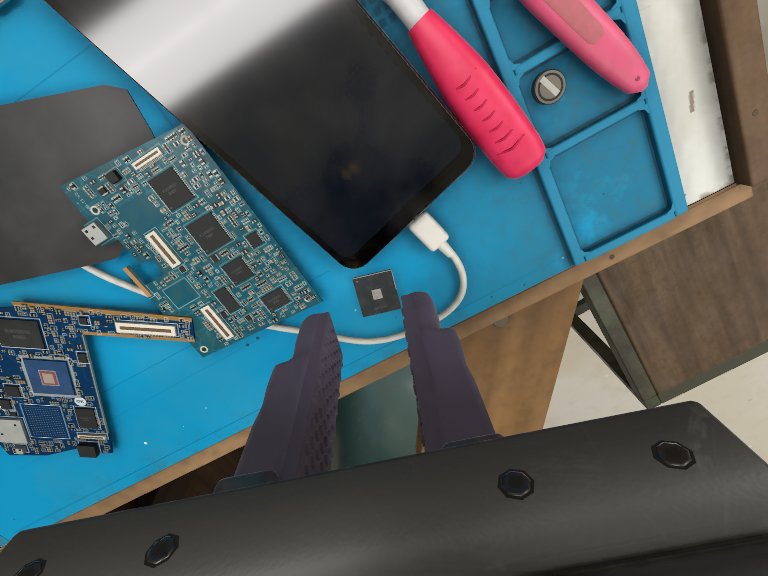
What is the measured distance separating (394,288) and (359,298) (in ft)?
0.057

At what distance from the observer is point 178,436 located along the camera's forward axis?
0.742 ft

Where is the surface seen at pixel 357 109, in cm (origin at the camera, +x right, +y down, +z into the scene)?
(-1.0, -6.7, 15.3)

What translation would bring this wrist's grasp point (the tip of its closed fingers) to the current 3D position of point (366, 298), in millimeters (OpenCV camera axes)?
(-4, -9, 42)

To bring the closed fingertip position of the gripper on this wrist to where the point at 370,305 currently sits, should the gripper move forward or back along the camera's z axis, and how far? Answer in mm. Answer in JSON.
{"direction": "forward", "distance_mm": 44}

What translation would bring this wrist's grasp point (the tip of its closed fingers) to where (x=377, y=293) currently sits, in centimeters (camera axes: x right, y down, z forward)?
(0.2, -1.2, 4.1)

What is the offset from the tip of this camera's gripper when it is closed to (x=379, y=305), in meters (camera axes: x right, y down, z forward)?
(0.003, -0.006, 0.044)

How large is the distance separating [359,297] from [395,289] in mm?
18

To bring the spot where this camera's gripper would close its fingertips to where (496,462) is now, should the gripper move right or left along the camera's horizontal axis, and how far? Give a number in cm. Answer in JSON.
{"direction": "right", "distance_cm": 2.1}

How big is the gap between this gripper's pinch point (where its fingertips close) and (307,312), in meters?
0.056

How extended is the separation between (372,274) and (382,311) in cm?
2.0

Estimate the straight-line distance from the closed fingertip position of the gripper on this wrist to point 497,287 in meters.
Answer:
0.076

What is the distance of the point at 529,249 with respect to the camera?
18.9cm

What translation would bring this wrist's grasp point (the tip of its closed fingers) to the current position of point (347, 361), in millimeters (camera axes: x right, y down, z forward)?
(-14, 24, 58)

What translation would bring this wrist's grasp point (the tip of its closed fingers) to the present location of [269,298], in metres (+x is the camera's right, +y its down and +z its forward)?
(-0.048, -0.009, 0.035)

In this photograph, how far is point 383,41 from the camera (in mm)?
144

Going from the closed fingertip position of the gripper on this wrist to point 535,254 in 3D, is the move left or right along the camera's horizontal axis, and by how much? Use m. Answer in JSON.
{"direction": "right", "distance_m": 0.075}

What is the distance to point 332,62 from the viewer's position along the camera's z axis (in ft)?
0.479

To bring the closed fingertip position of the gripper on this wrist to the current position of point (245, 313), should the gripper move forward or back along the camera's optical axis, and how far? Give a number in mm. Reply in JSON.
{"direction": "forward", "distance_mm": 39}

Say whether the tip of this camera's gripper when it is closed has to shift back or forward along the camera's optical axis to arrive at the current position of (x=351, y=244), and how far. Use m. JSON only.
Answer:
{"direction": "forward", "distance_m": 0.023}
